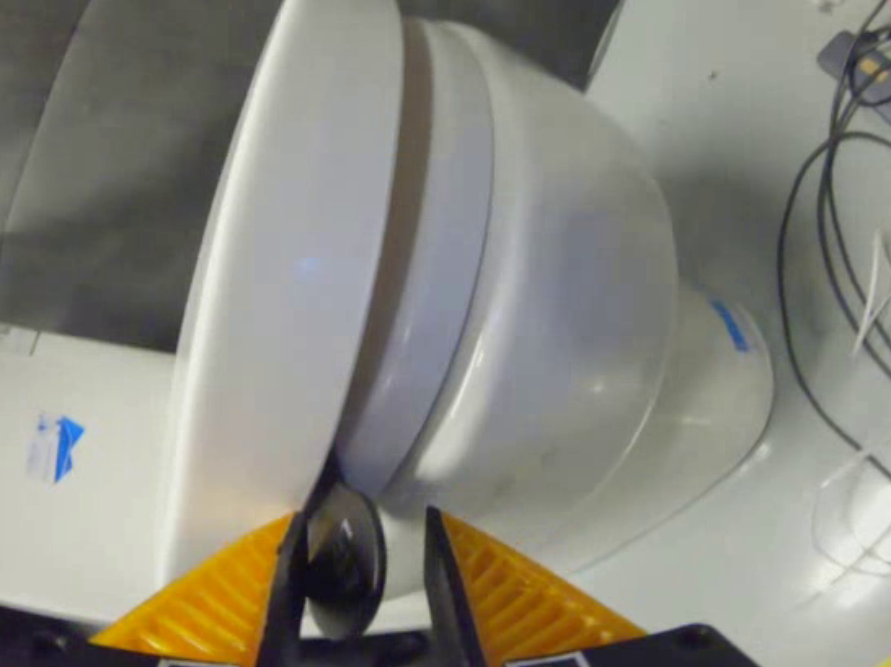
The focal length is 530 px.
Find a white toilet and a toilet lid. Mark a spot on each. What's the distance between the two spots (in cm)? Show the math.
White toilet: pixel (449, 331), depth ≈ 14.6 cm
Toilet lid: pixel (289, 250), depth ≈ 12.4 cm
Offset across the image ≈ 4.7 cm
Depth offset = 14.6 - 12.4 = 2.2 cm
Total distance = √(offset across the image² + depth offset²) = √(4.7² + 2.2²) = 5.2 cm
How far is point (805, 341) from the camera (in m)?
0.339
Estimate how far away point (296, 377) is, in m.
0.132
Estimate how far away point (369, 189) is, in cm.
12.7
